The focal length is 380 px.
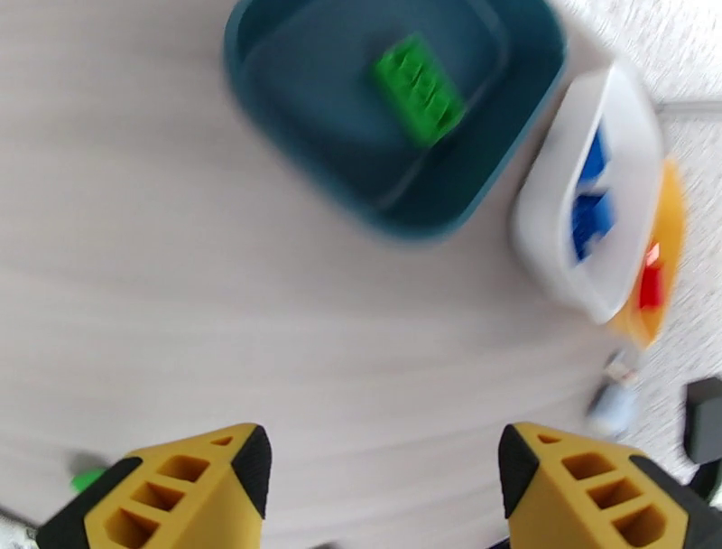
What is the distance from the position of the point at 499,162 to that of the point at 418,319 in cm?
12.6

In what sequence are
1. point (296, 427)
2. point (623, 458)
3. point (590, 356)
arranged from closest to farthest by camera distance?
point (623, 458), point (296, 427), point (590, 356)

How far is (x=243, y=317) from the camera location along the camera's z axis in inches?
8.46

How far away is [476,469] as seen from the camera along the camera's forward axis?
0.34 m

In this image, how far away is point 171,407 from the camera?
0.20m

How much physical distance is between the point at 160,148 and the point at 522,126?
0.716 ft

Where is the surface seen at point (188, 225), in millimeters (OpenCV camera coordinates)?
(-103, -24, 193)

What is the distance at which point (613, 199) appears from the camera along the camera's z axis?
378 mm

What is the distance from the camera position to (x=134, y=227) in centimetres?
17.8

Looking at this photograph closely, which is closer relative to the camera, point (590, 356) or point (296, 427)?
point (296, 427)

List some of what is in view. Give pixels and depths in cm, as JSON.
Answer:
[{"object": "dark teal bin", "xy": [528, 100], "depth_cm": 22.9}]

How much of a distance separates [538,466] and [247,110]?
16.1 centimetres

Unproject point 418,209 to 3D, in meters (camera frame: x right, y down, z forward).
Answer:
(0.028, -0.034, 0.224)

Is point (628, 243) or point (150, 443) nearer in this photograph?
point (150, 443)

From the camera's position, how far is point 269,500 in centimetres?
23.6

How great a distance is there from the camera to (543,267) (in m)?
0.30

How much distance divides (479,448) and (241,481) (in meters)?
0.33

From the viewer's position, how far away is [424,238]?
0.19m
